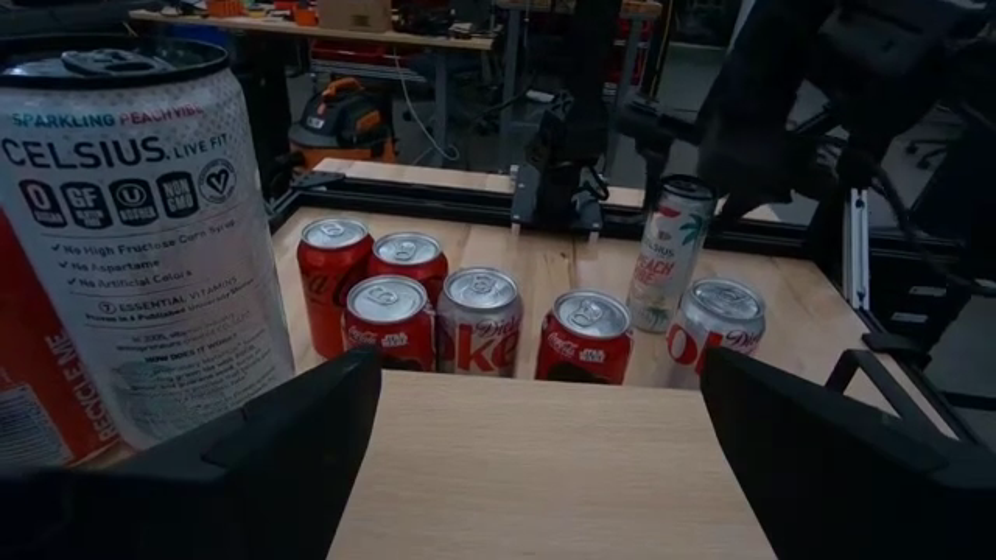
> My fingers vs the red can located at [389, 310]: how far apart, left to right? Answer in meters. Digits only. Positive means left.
0.086
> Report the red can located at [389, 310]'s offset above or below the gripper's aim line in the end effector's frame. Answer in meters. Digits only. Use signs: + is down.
0.076
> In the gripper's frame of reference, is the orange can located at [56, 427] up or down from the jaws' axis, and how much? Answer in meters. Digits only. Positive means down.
0.055
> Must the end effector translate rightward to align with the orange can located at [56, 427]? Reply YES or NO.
NO
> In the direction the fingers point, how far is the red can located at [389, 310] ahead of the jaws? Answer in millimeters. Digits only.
214
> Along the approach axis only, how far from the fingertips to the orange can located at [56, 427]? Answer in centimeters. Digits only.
5.5
